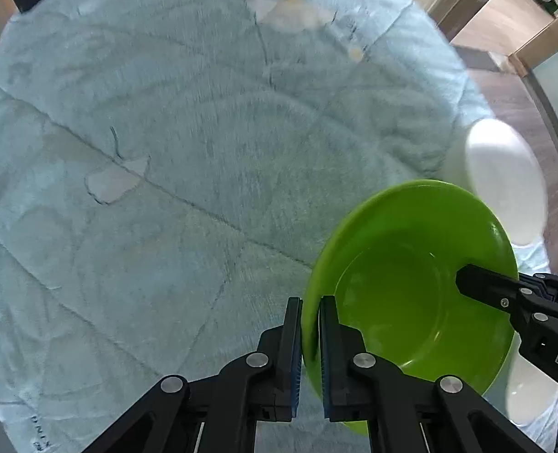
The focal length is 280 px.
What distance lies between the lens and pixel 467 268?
132mm

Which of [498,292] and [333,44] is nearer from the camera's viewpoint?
[498,292]

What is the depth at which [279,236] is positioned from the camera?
16.5 centimetres

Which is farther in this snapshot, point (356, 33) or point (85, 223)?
point (356, 33)

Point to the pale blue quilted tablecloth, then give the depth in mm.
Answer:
(175,120), 169 mm

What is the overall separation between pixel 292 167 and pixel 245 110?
0.051m

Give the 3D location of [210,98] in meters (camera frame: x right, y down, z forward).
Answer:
(-0.049, -0.086, 0.174)

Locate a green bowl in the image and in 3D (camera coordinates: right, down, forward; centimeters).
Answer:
(405, 261), at (7.0, 2.0, 14.5)

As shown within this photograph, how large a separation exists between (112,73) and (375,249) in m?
0.228

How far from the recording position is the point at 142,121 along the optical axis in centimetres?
16.6

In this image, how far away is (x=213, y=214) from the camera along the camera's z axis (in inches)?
6.39

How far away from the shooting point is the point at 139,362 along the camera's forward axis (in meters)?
0.141

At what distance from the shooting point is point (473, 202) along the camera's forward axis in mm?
111

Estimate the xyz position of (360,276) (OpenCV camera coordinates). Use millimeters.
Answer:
(43, 27, 143)

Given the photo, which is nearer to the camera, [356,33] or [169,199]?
[169,199]

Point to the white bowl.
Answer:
(501, 175)

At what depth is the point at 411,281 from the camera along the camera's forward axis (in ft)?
0.478

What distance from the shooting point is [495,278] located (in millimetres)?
112

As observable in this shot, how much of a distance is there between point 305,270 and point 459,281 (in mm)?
93

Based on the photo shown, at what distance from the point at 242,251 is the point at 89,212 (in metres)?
0.105
